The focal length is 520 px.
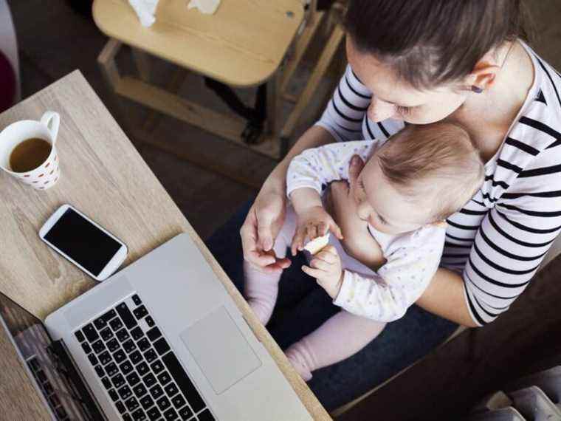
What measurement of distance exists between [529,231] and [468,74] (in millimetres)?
308

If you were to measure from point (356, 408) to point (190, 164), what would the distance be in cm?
100

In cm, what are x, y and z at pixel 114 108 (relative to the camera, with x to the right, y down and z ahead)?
(-61, -37, 192)

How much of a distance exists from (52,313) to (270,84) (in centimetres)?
86

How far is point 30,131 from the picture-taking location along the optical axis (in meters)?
0.91

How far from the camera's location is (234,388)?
831 mm

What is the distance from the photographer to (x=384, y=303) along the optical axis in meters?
0.94

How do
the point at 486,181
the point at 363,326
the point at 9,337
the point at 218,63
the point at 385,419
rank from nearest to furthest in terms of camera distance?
1. the point at 9,337
2. the point at 486,181
3. the point at 363,326
4. the point at 218,63
5. the point at 385,419

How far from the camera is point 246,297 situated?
1123 millimetres

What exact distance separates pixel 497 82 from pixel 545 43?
1.37 meters

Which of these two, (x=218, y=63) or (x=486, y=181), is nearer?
(x=486, y=181)

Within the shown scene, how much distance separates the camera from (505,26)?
697mm

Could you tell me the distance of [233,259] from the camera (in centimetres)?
117

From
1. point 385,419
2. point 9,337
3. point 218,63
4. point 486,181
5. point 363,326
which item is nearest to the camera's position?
point 9,337

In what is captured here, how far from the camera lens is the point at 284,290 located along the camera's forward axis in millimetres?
1189

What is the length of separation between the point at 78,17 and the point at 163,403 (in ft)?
5.73

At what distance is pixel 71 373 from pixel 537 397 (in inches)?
37.4

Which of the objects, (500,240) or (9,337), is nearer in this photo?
(9,337)

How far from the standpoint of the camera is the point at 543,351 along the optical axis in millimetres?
1645

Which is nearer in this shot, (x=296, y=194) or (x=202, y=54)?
(x=296, y=194)

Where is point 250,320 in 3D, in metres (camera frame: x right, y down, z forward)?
(-0.05, 0.18, 0.87)

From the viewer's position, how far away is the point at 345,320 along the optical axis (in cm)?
107

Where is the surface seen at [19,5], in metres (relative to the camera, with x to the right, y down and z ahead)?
(-1.04, -0.82, 2.08)
